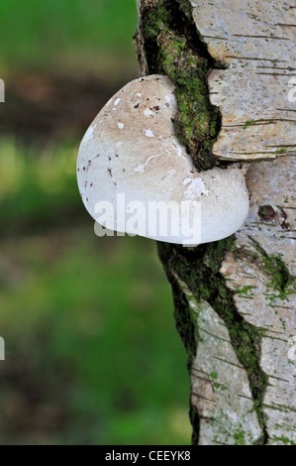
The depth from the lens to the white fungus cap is 0.567 m.
